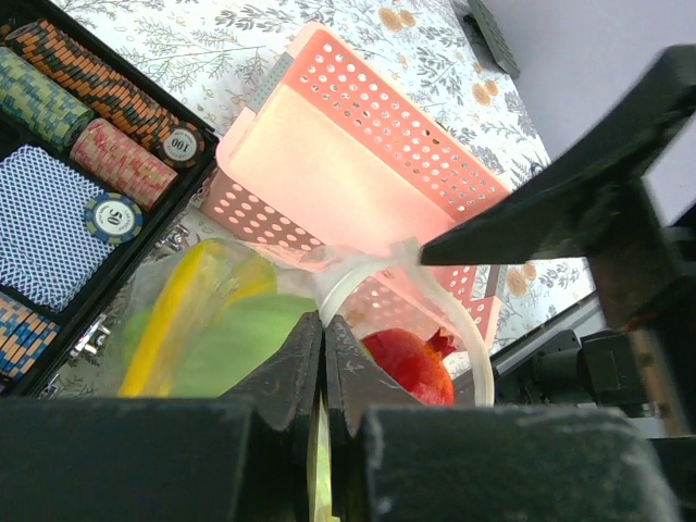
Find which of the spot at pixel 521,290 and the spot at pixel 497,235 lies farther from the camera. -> the spot at pixel 521,290
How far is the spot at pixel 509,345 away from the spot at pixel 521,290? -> 8.5 cm
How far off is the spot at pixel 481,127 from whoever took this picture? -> 69.9 cm
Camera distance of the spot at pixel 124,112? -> 35.2 cm
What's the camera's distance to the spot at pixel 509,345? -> 57.9 cm
